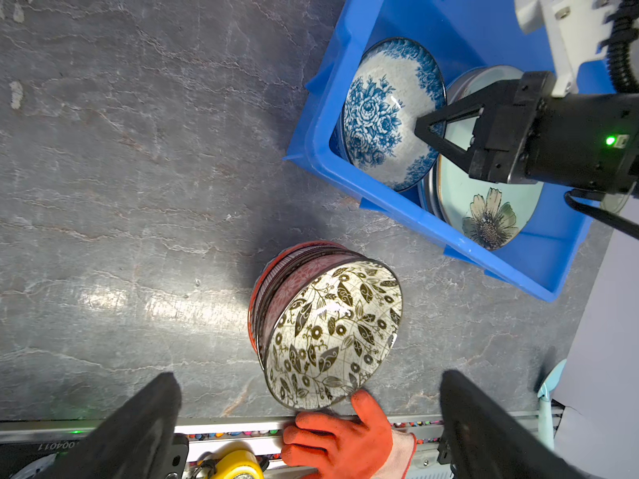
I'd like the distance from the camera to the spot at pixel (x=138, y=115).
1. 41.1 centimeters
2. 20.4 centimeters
2.
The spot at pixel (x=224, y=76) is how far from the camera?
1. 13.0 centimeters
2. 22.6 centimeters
2.
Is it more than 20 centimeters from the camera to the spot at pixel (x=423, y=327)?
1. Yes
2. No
1.
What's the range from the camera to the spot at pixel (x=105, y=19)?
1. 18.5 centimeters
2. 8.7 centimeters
1.
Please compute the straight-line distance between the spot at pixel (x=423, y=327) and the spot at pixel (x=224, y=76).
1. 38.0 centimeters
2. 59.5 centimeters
1.
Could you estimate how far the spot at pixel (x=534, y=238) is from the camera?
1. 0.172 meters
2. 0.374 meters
2.
